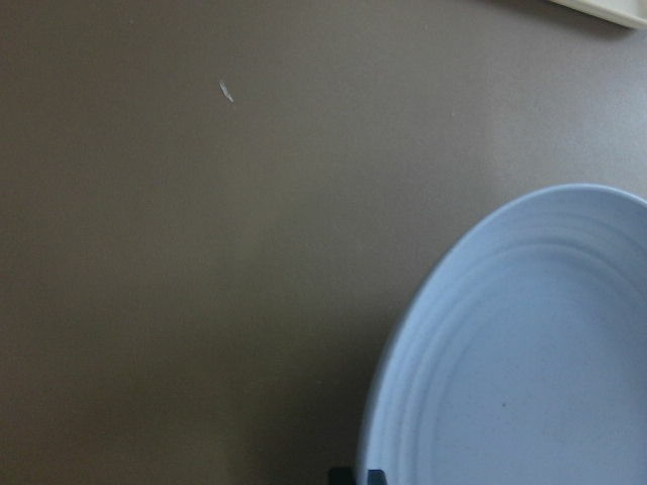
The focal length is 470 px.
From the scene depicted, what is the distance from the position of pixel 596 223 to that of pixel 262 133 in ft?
0.511

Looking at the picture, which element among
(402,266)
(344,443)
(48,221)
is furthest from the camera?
(402,266)

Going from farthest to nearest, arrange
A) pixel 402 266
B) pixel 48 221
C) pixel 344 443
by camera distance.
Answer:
pixel 402 266
pixel 344 443
pixel 48 221

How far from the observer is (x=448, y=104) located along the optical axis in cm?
26.4

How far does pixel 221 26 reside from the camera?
229 millimetres

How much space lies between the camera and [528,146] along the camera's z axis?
0.277 m

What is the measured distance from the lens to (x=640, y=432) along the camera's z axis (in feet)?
0.743

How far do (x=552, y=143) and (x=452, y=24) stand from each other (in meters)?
0.093

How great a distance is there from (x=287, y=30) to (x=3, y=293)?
176 millimetres

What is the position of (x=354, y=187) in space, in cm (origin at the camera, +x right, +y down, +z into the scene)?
(1.5, -2.9, 23.5)

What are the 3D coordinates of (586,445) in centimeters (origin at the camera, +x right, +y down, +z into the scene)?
(12.1, 9.2, 21.6)

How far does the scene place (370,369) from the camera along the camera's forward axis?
0.719 feet

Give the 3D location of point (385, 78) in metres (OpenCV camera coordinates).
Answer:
(0.033, -0.090, 0.254)

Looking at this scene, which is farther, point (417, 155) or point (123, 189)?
point (417, 155)

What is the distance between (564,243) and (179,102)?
0.183 m

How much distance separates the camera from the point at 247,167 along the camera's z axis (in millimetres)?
219

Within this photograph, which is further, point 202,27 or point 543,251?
point 202,27

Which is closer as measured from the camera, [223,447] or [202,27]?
[223,447]

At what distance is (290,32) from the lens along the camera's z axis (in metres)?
0.240

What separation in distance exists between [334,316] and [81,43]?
0.165m

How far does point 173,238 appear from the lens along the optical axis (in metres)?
0.202

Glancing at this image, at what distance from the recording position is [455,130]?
0.262 meters

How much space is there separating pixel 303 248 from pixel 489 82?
15.6cm
